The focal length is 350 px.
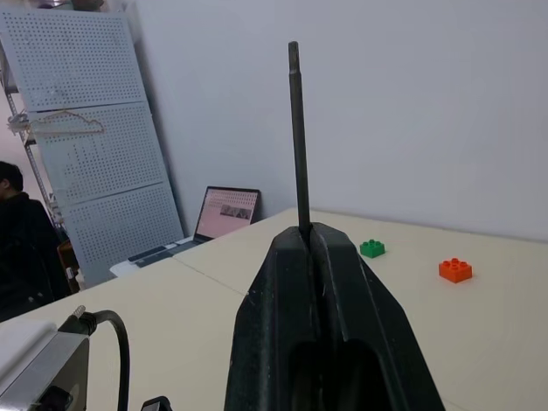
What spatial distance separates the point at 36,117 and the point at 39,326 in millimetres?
1456

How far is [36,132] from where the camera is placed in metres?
1.284

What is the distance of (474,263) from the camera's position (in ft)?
1.751

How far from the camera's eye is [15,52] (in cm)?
123.4

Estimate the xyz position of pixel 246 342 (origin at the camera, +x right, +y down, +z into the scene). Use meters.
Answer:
(-0.005, 0.024, 0.061)

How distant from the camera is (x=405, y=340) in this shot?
0.061 meters

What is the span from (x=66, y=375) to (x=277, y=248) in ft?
0.331

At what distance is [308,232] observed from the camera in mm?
94

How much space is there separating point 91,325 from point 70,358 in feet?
0.165

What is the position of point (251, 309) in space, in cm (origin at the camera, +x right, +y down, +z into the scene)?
(-0.4, 2.0, 6.6)

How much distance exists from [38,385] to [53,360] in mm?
11

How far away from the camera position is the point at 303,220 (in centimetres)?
9.6

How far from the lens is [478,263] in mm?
532

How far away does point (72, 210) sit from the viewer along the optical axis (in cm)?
136.8

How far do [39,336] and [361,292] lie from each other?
0.406 ft

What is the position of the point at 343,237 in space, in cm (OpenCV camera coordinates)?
(1.7, 0.8, 8.3)

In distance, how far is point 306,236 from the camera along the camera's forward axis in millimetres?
93

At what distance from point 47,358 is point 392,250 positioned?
0.589 metres
